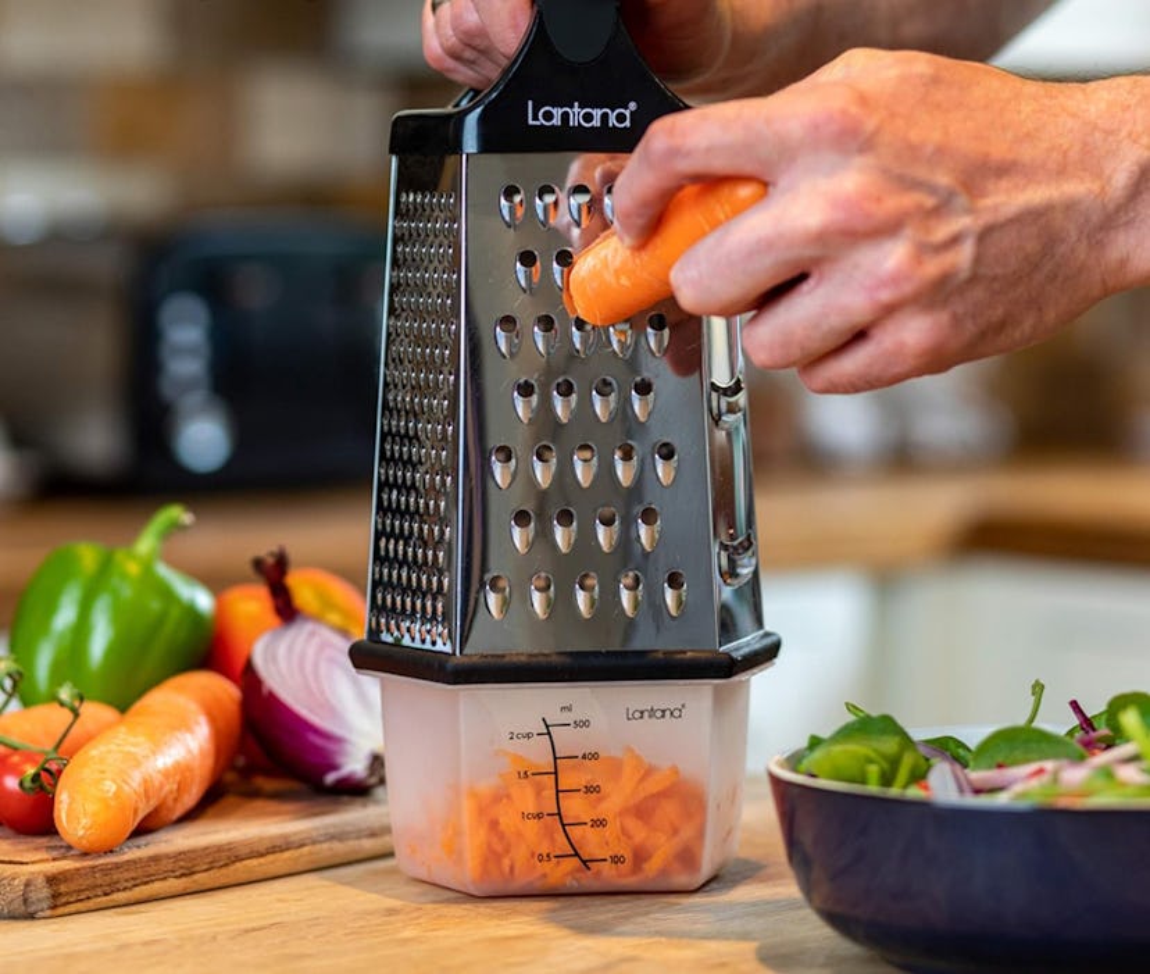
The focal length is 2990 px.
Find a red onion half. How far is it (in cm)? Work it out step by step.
Pixel: (314, 707)
Opposite edges: (271, 630), (361, 791)
Span in pixels = sqrt((361 - 271)^2 + (791 - 630)^2) = 184 px
Actual span ≈ 6.9 cm
Distance = focal length * actual span / span in pixels = 2990 * 6.9 / 184 = 112.1 cm
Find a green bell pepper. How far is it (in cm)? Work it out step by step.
Pixel: (110, 618)
Opposite edges: (18, 663), (193, 578)
Span in pixels = sqrt((193 - 18)^2 + (663 - 578)^2) = 195 px
Actual span ≈ 7.6 cm
Distance = focal length * actual span / span in pixels = 2990 * 7.6 / 195 = 116.5 cm
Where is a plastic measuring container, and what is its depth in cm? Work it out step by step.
Pixel: (564, 782)
Opposite edges: (389, 785), (742, 782)
Span in pixels = sqrt((742 - 389)^2 + (785 - 782)^2) = 353 px
Actual span ≈ 11.9 cm
Distance = focal length * actual span / span in pixels = 2990 * 11.9 / 353 = 100.8 cm
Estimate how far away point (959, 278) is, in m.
0.932
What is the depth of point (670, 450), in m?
1.011
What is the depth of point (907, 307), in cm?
92.9
